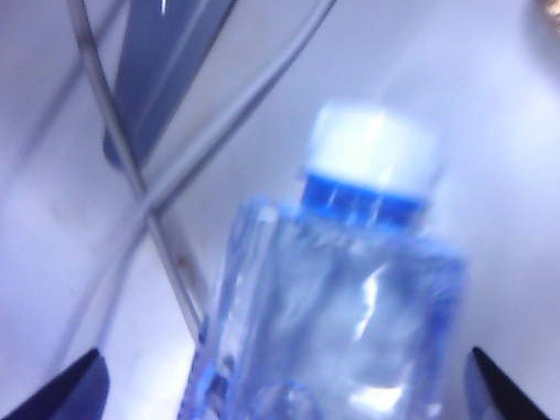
which way to nudge the arm for the bottle seen at x=340, y=301, left or right
Right
